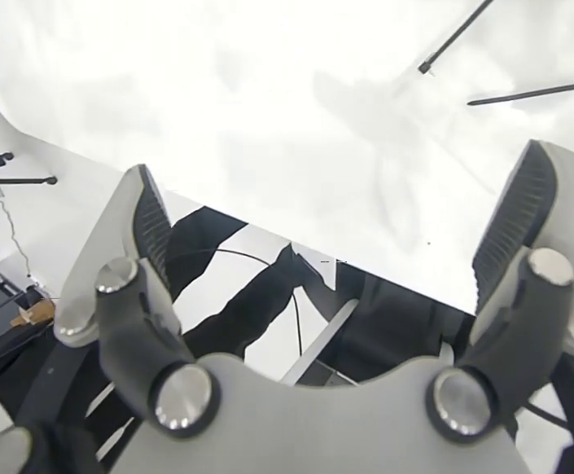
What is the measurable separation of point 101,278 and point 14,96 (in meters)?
0.495

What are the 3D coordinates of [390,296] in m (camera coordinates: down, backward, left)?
(0.104, -0.733, -0.203)

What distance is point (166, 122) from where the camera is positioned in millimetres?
313

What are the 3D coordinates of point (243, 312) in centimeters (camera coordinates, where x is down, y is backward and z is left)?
(18.3, -108.5, 10.9)

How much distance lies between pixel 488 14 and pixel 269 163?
0.178 meters

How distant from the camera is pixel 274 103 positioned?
23.3cm

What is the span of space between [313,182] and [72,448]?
8.05 inches

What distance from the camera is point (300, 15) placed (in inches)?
7.12

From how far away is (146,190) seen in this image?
10.9cm

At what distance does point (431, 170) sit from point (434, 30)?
0.080 m

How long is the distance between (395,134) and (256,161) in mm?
119

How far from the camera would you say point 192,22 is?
227mm

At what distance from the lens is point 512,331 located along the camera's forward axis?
0.207ft

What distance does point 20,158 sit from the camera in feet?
8.508

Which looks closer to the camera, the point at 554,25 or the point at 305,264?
the point at 554,25

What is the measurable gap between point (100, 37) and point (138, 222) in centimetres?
27.6

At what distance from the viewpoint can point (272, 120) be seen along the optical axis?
244 millimetres

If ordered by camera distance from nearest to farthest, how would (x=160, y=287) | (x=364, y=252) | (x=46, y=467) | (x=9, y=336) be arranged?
1. (x=46, y=467)
2. (x=160, y=287)
3. (x=364, y=252)
4. (x=9, y=336)

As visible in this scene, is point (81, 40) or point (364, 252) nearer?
point (364, 252)

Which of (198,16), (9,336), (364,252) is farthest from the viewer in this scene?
(9,336)

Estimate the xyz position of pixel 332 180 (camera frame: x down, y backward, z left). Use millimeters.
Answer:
(-41, -248, -32)

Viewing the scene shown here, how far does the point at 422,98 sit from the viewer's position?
17.5 centimetres

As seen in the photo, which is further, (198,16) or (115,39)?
(115,39)
